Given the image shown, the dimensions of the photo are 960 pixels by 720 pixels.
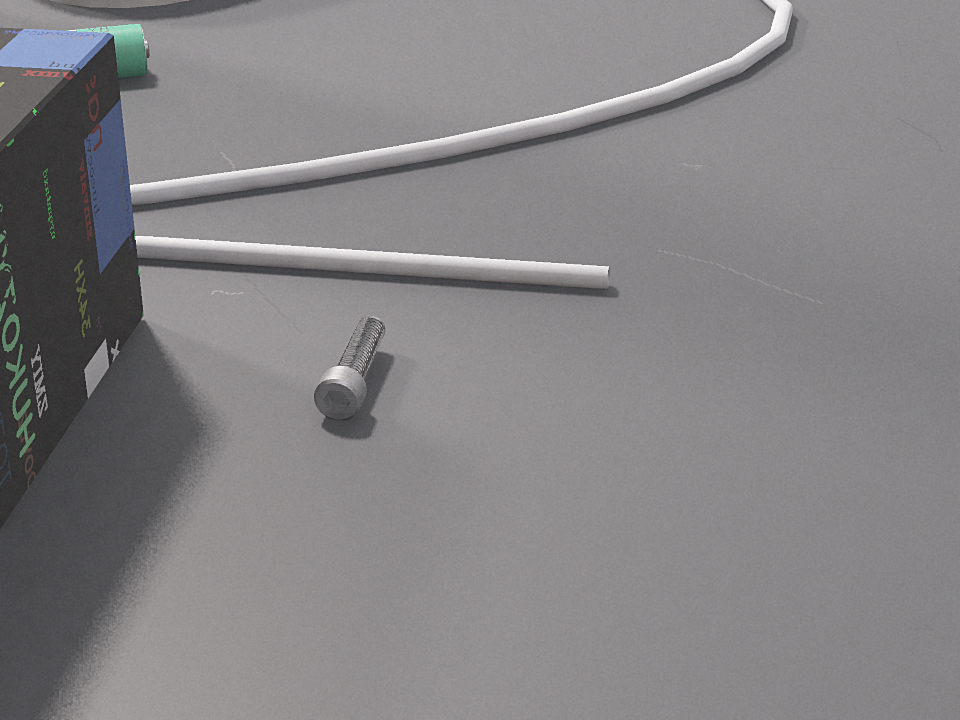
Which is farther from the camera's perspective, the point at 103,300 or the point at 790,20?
the point at 790,20

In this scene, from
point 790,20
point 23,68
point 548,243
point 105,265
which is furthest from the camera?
point 790,20

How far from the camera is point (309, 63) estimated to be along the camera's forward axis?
1.740 ft

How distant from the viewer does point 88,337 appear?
361mm

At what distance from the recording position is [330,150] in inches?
18.68

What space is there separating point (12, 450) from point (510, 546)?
0.294ft

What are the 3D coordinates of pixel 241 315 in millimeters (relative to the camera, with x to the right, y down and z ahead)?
(-51, -10, 396)

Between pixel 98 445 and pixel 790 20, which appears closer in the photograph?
pixel 98 445

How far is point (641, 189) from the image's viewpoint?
0.45m

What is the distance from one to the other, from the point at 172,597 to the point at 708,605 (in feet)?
0.29

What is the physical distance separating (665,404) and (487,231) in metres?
0.09

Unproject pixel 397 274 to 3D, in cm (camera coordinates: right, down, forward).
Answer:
(-1.8, -1.9, 41.0)

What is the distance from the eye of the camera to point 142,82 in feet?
1.70

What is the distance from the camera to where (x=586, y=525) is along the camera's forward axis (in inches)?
12.82

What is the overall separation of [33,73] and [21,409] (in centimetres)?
6.3

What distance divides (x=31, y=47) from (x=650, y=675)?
17.0cm

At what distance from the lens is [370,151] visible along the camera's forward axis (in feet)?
1.51

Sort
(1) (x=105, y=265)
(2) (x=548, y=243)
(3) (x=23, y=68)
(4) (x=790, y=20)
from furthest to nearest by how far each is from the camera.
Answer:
(4) (x=790, y=20) → (2) (x=548, y=243) → (1) (x=105, y=265) → (3) (x=23, y=68)

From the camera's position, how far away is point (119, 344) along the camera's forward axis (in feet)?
1.25

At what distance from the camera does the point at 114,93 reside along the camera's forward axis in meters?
0.37

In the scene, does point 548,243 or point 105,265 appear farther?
point 548,243

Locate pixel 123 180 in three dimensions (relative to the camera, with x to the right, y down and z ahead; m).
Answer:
(-0.072, -0.036, 0.375)

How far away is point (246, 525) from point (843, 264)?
160mm
